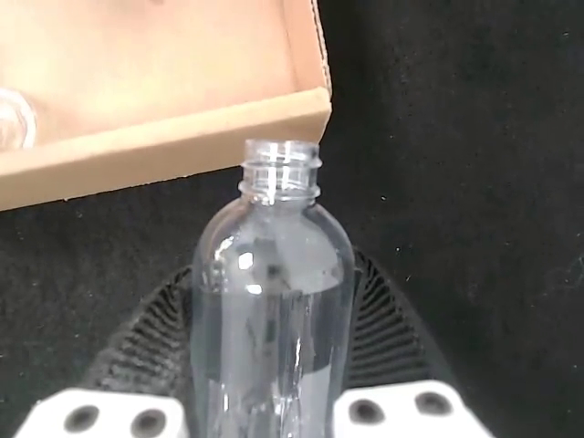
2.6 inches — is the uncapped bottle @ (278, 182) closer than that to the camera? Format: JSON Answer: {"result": false}
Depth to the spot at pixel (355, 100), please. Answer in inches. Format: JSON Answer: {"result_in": 6.7}
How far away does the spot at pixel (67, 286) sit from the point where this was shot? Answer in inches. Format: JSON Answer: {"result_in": 6.6}
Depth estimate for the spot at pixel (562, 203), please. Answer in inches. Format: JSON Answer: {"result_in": 6.6}
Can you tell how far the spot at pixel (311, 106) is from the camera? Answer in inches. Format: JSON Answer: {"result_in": 4.7}
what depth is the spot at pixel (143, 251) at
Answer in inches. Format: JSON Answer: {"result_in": 6.6}
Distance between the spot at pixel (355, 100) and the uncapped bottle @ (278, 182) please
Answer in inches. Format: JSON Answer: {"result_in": 3.2}
